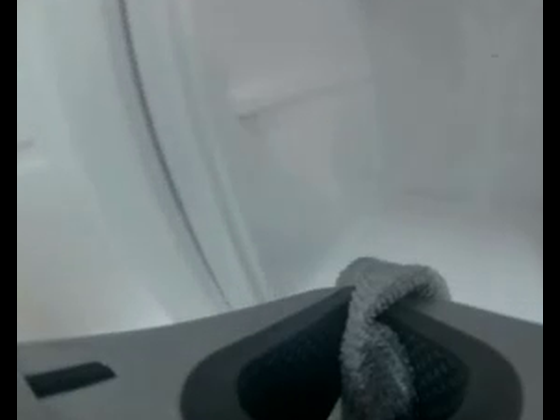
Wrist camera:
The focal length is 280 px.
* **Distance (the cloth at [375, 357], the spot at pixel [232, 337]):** 4 centimeters
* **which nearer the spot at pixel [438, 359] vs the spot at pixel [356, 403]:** the spot at pixel [438, 359]
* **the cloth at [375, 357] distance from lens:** 8 centimeters
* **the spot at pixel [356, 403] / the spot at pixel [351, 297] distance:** 4 centimeters
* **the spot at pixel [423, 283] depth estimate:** 9 centimeters
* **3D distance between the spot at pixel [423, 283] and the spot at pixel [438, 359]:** 3 centimeters
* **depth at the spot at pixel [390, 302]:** 9 centimeters
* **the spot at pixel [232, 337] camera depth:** 8 centimeters
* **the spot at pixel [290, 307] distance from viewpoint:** 9 centimeters
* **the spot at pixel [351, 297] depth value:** 9 centimeters
